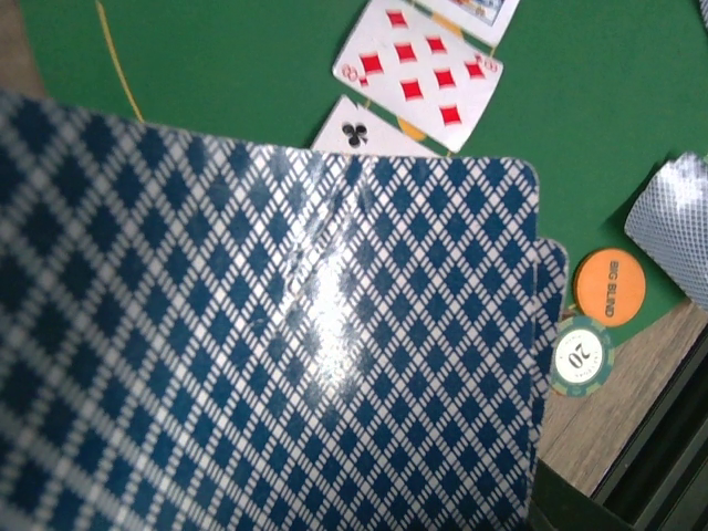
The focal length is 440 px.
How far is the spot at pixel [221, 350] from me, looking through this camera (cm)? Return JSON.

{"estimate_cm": 5.5}

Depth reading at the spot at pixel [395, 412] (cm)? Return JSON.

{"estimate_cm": 5.8}

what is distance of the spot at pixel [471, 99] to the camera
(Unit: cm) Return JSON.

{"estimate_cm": 24.8}

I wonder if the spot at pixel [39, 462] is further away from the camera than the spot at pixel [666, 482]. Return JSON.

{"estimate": false}

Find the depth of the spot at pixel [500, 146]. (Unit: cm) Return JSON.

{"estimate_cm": 25.8}

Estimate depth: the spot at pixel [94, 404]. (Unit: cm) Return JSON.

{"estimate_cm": 4.9}

